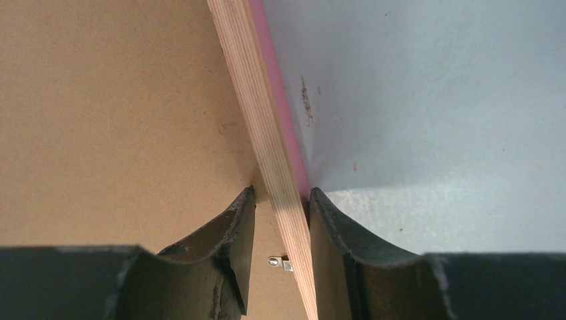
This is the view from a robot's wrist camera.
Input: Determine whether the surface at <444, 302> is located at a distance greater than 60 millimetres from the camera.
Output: no
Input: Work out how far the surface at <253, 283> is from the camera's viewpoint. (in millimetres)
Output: About 184 millimetres from the camera.
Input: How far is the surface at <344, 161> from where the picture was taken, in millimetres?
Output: I'd estimate 143 millimetres.
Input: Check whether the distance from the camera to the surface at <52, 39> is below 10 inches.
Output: yes
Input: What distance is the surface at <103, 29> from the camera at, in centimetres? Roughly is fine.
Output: About 14 centimetres.
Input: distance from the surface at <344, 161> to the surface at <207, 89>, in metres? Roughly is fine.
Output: Estimated: 0.08 metres.
